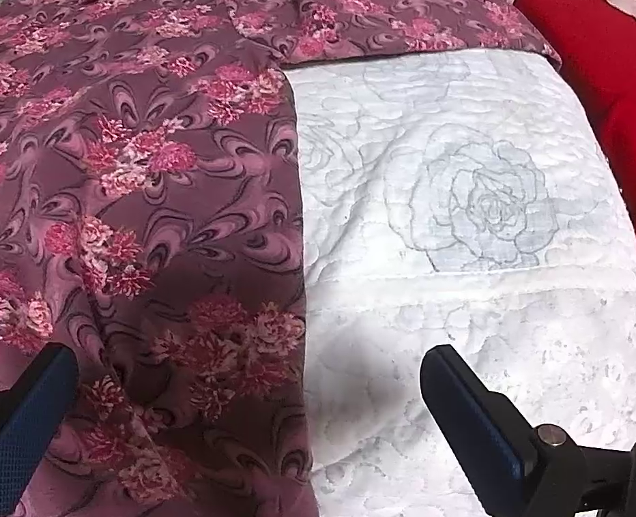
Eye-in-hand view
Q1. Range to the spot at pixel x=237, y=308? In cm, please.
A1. Around 20.5 cm

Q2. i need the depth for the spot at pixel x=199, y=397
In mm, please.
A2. Around 192 mm

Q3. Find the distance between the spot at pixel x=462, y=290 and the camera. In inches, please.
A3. Around 8.8 in

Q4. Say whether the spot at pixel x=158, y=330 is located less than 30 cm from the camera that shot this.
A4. Yes

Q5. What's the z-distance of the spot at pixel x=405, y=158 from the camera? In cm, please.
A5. Around 26.0 cm

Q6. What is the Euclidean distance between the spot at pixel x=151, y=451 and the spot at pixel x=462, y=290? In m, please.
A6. Around 0.176 m

